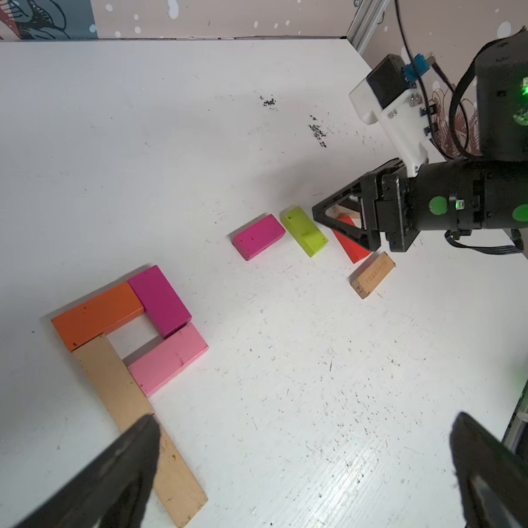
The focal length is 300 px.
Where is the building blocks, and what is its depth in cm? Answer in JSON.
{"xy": [158, 306], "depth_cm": 27.1}
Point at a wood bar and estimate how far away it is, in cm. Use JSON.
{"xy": [112, 379], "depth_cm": 23.6}
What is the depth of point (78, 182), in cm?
30.6
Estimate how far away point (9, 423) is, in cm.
21.2
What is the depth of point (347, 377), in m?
0.332
